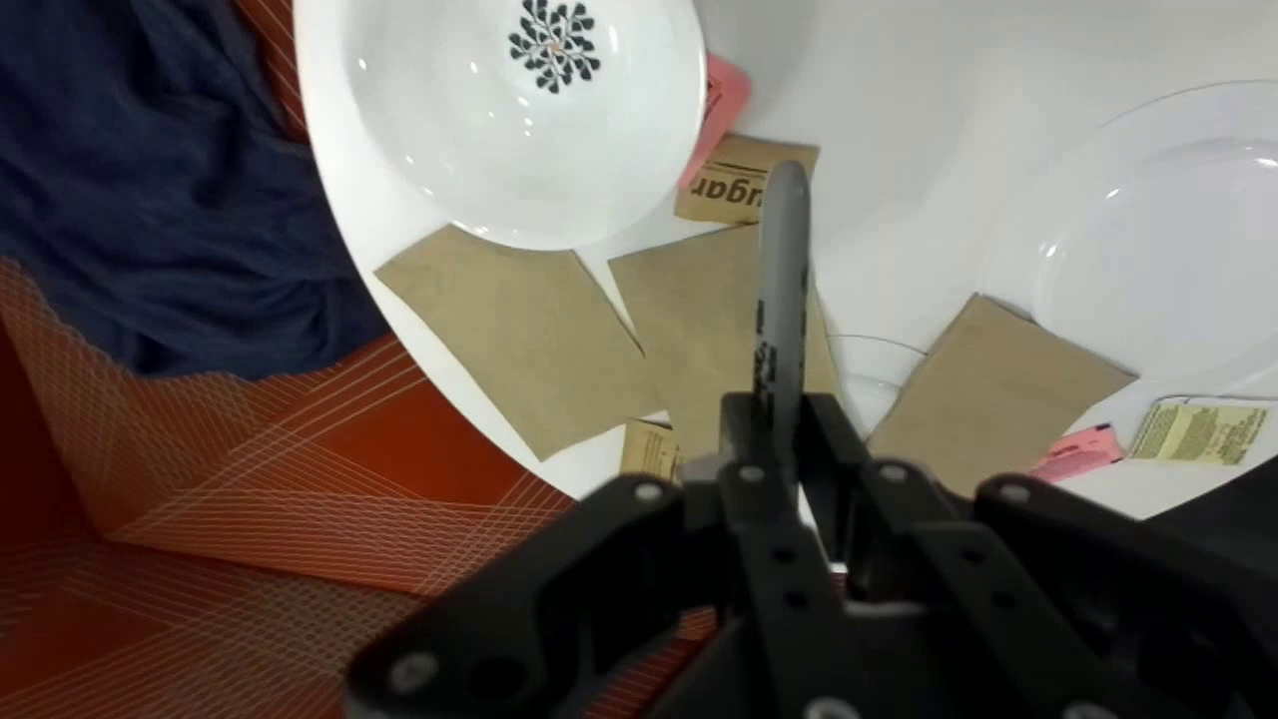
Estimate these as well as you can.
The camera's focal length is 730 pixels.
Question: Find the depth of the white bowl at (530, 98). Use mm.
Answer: 358

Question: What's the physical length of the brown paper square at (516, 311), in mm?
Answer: 163

